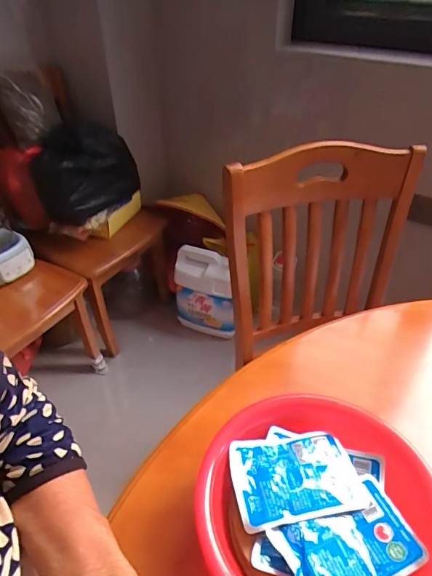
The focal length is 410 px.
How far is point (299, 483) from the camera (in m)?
0.417
